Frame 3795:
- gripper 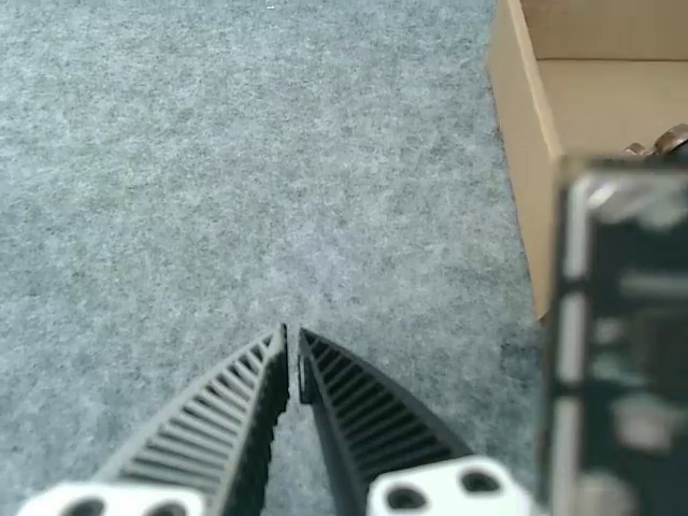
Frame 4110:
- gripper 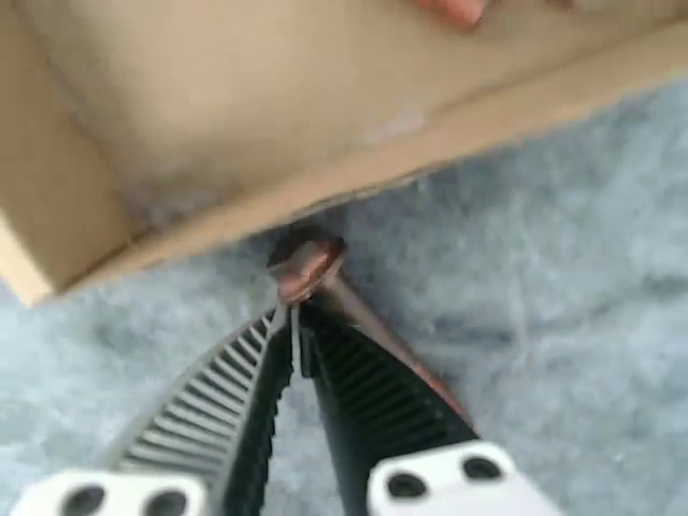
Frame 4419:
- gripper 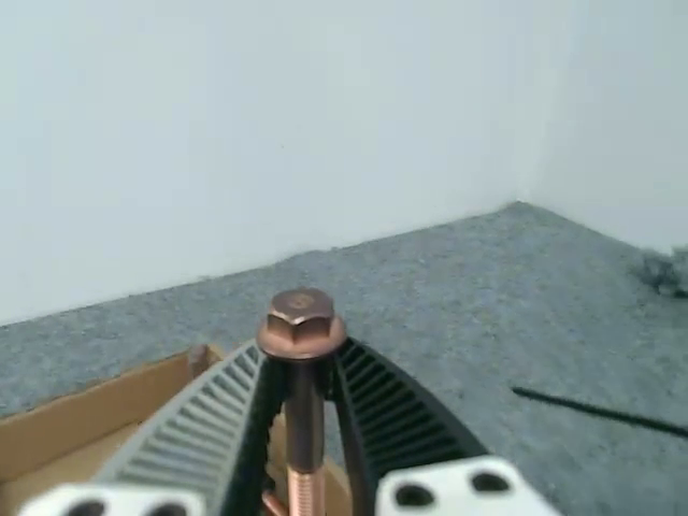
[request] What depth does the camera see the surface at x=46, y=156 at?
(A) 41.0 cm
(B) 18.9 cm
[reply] A
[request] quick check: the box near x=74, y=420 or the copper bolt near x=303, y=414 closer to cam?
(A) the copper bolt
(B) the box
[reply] A
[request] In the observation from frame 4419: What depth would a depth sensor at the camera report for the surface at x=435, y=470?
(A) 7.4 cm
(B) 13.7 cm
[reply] A
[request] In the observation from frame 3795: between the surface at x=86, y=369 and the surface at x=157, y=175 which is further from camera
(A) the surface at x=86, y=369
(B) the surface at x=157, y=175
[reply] B
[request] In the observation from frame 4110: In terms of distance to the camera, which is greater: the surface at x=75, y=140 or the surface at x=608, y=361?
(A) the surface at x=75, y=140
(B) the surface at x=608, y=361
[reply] B
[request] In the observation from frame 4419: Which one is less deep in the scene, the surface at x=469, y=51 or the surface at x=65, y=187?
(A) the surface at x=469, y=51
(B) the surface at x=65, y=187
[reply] B
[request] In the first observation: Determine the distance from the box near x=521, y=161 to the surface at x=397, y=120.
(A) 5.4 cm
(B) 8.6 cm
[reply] A
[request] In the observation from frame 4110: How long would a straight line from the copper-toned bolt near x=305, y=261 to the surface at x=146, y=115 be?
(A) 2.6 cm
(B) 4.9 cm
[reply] B
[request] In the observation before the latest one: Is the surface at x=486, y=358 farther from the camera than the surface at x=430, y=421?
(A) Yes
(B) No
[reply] A
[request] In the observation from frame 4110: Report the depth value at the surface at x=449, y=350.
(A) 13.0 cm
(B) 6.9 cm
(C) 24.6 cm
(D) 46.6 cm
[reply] A
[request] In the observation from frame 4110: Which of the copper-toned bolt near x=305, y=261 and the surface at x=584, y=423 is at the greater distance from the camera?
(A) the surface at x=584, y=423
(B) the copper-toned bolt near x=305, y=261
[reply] A
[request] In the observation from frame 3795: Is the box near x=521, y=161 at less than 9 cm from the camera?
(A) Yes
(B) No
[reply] B
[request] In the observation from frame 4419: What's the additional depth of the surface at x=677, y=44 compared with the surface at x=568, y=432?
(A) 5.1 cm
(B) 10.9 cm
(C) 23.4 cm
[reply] C
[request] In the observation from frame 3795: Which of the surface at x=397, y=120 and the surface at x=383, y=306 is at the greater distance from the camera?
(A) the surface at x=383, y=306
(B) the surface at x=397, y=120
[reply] B
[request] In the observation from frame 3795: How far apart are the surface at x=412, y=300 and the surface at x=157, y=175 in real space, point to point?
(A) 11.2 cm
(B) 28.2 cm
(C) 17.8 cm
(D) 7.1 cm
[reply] A
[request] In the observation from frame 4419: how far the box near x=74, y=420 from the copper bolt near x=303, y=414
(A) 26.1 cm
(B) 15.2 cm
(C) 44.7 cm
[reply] A
